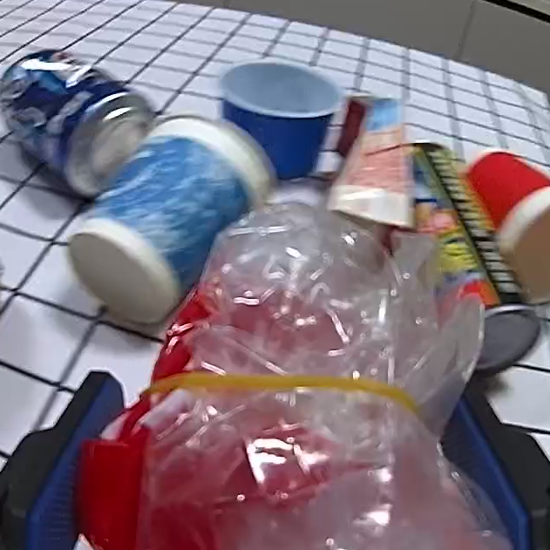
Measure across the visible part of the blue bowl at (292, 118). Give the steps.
Real size ≈ 6.7 cm
Edge pixels: (222, 94), (325, 135)
Size in pixels = √((325 − 222)² + (135 − 94)²) = 111 px
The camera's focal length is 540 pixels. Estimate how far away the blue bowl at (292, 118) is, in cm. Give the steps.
Distance = focal length × real size ÷ size in pixels = 540 × 6.7 ÷ 111 = 32.6 cm
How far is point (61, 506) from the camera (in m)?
0.078
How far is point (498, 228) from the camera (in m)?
0.263
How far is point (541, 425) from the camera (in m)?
0.223
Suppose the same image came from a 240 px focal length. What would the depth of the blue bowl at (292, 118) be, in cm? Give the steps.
Distance = focal length × real size ÷ size in pixels = 240 × 6.7 ÷ 111 = 14.5 cm
